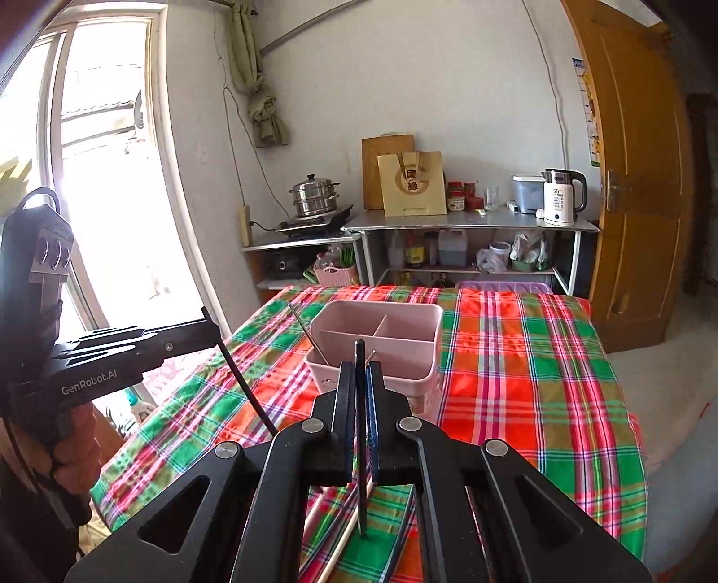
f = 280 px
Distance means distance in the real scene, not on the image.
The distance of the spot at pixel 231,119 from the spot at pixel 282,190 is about 0.63 m.
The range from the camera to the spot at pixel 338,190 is 1.64 m.
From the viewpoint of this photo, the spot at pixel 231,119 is 1.24 m away.
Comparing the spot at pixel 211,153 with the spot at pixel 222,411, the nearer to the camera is the spot at pixel 222,411.
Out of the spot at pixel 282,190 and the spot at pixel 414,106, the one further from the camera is the spot at pixel 282,190.
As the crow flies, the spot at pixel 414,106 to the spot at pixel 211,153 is 1.15 m.
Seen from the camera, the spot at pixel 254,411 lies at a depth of 0.38 m.
